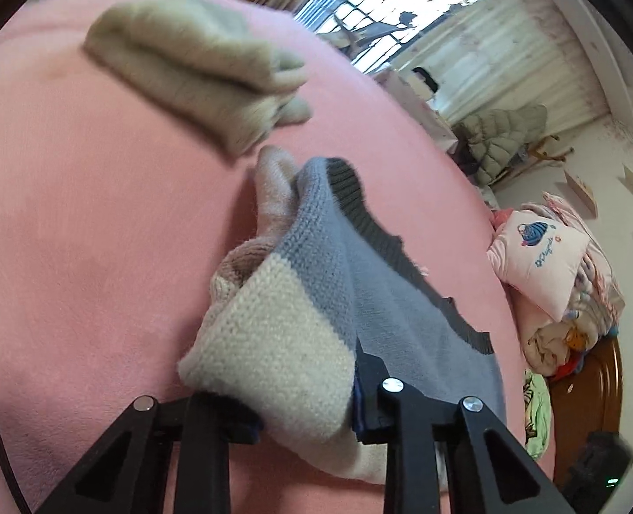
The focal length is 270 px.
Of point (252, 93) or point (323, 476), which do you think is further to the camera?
point (252, 93)

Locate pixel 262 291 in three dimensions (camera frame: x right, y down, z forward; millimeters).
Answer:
(-16, 10, 76)

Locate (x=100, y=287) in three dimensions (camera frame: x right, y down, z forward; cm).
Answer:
(-9.6, 1.3, 9.1)

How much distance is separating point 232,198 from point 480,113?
223.1 cm

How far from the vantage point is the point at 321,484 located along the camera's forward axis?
0.365ft

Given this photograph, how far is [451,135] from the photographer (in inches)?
57.79

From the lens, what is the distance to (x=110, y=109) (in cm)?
12.6

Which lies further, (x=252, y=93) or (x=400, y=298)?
(x=400, y=298)

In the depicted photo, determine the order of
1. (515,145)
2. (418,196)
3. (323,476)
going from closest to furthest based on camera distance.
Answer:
(323,476) → (418,196) → (515,145)

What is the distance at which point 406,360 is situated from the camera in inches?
6.81

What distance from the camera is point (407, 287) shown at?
0.240 meters

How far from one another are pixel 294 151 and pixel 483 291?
54.7 cm

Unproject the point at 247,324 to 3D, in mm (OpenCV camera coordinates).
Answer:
(-19, 18, 70)

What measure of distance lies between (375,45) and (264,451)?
8.294ft

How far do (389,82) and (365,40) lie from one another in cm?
42.4

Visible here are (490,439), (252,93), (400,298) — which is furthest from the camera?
(400,298)

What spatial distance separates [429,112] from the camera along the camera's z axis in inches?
55.45

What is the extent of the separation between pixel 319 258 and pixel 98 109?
186 millimetres

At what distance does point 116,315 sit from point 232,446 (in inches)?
3.14

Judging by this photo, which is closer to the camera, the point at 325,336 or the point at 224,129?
the point at 325,336

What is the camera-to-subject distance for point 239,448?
9.8 centimetres

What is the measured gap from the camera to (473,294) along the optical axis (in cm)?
47.6

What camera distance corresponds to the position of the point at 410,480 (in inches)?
1.59
